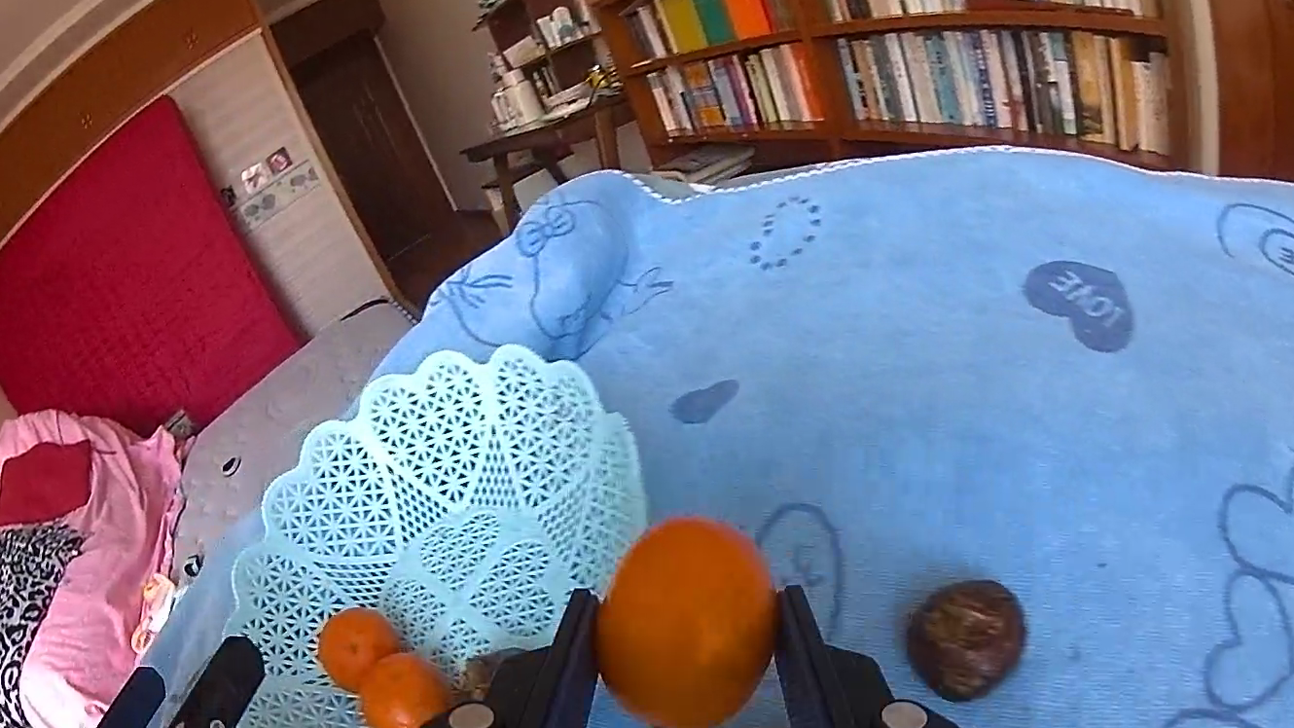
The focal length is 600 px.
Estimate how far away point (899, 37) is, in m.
0.995
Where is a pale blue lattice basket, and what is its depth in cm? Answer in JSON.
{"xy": [474, 491], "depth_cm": 29.5}
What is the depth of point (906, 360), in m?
0.281
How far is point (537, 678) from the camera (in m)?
0.087
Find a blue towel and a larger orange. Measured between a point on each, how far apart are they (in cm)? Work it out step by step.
Blue towel: pixel (1181, 409), depth ≈ 19.9 cm
Larger orange: pixel (690, 610), depth ≈ 10.3 cm
Offset in the image plane ≈ 22.4 cm
Depth offset = 19.9 - 10.3 = 9.6 cm
Straight-line distance = sqrt(offset in the image plane^2 + depth offset^2) = sqrt(22.4^2 + 9.6^2) = 24.4 cm
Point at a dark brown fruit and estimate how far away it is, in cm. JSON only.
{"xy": [965, 633], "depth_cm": 16.3}
